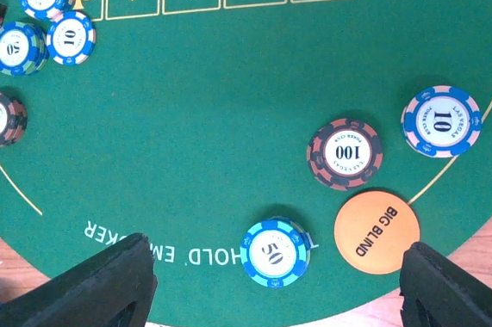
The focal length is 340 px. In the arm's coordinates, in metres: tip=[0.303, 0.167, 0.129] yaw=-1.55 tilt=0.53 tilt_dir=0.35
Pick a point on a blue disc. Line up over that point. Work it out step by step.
Blue disc: at (272, 250)
Where the gripper would land: (316, 203)
Offset right in the picture ≈ -0.025 m
Offset up in the picture ≈ -0.026 m
Picture right, in the arm's axes = (cos(yaw), sin(yaw)) = (cos(-1.55), sin(-1.55)) = (0.021, -1.000)
Picture up, in the arm's axes = (-sin(yaw), cos(yaw)) = (1.000, 0.021)
Move = offset right × picture right + offset up × picture up = -0.025 × (0.021, -1.000) + (-0.026) × (1.000, 0.021) = (-0.027, 0.024) m
New position = tip + move = (0.303, 0.167) + (-0.027, 0.024) = (0.276, 0.191) m
Distance to move = √((-0.027)² + 0.024²) = 0.036 m
Lined up before the move (within 0.02 m)? 0.036 ≥ 0.02, so no
